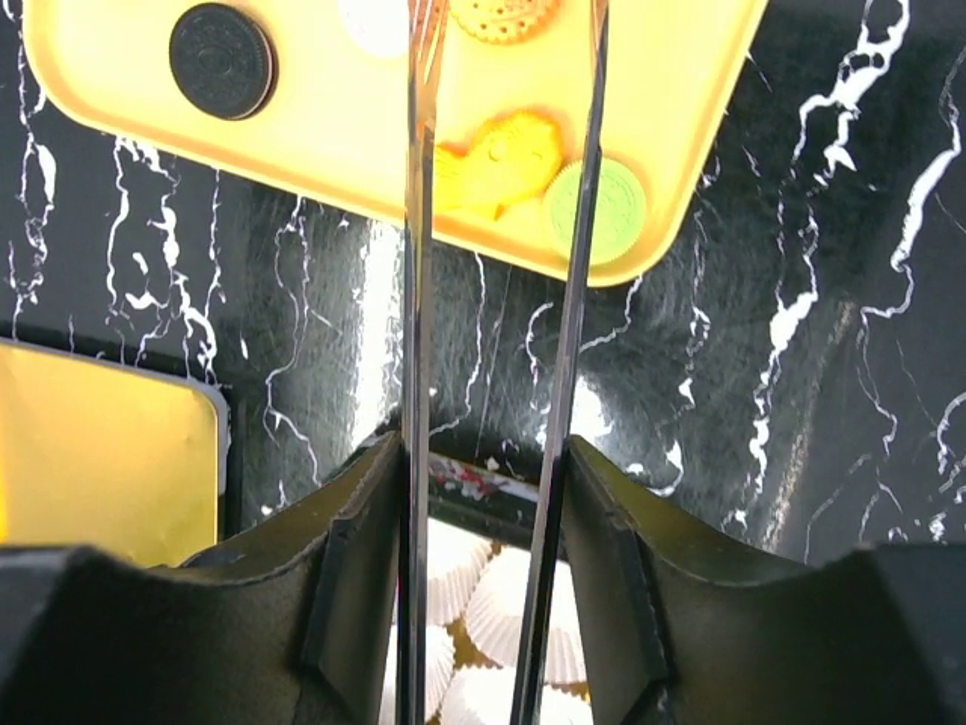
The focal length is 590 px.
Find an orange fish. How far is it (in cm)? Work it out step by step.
Position in the image: (510, 162)
Opposite edges: (478, 130), (514, 203)
Size in pixels = sqrt((514 - 478)^2 + (203 - 130)^2) = 81 px
Real size: about 3.4 cm
Depth = focal length * real size / size in pixels = 590 * 3.4 / 81 = 24.8 cm
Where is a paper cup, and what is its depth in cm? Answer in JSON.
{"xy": [494, 612], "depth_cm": 29.6}
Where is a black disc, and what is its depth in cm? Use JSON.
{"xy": [219, 53], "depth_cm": 25.7}
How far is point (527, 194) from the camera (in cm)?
25.0
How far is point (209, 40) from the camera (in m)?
0.256
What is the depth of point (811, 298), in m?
0.257
